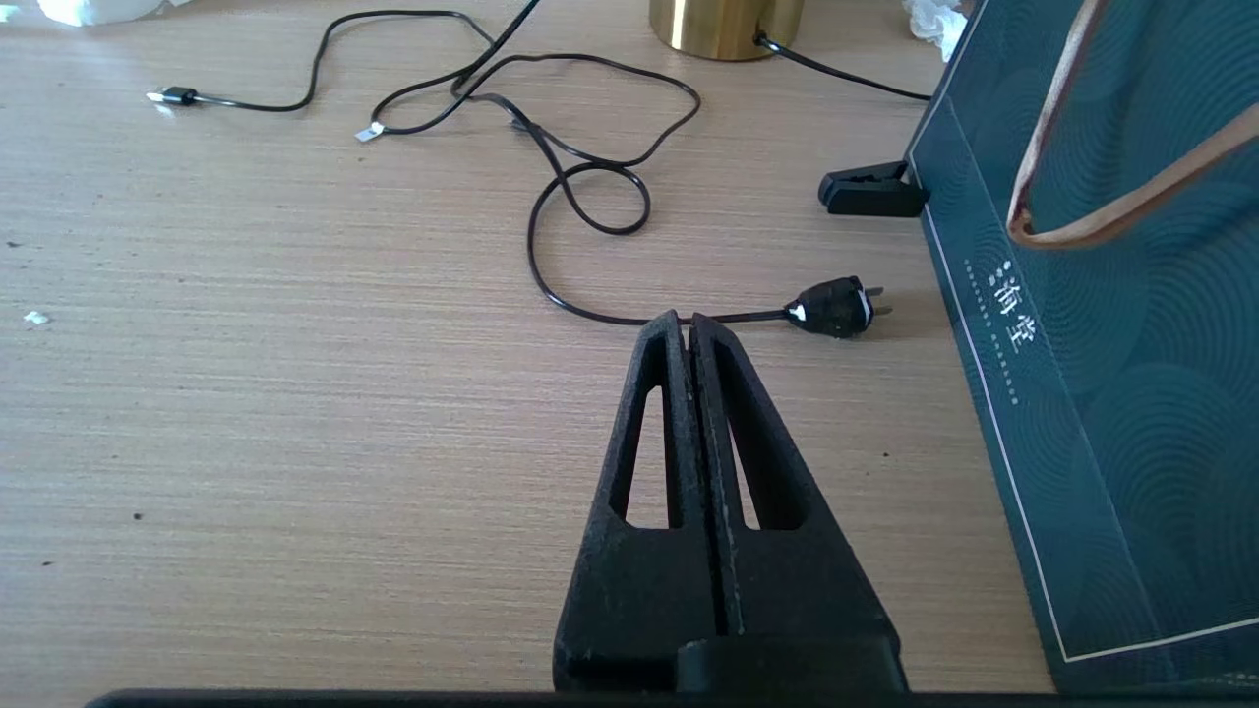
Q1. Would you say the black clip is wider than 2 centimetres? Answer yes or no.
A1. yes

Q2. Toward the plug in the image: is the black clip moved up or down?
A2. down

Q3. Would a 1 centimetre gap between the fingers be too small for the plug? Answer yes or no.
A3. yes

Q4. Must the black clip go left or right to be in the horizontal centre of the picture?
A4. left

